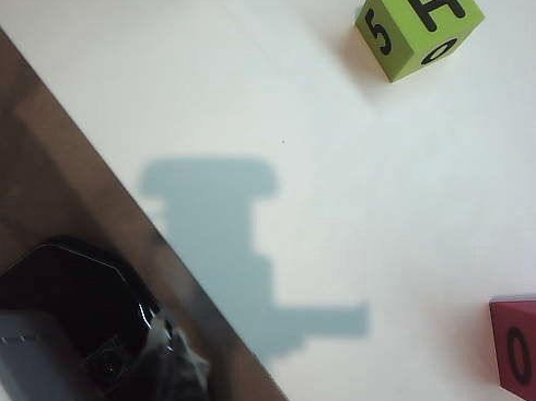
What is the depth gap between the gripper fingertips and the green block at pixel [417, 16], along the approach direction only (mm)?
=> Close to 245 mm.
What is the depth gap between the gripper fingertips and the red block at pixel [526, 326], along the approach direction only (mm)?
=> Close to 125 mm.
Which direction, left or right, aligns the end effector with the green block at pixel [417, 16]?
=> My answer: right.
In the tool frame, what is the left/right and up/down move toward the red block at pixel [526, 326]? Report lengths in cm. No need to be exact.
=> It's 18 cm right and 14 cm down in the gripper's frame.
